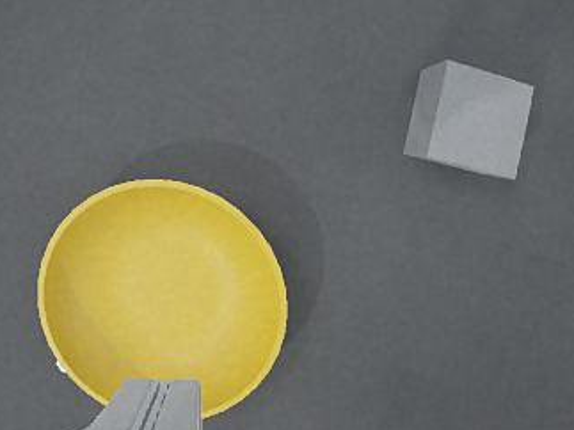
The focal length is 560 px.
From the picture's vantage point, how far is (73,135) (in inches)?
10.26

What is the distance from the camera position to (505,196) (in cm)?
27.3

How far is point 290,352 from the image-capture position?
0.28 metres

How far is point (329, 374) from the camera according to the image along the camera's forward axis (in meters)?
0.28

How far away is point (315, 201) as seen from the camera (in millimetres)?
270

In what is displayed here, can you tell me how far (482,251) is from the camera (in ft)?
0.91

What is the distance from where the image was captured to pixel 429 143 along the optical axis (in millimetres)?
228

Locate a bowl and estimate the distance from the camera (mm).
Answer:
(162,294), 269 mm

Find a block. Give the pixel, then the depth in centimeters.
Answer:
(470, 119), 22.5 centimeters
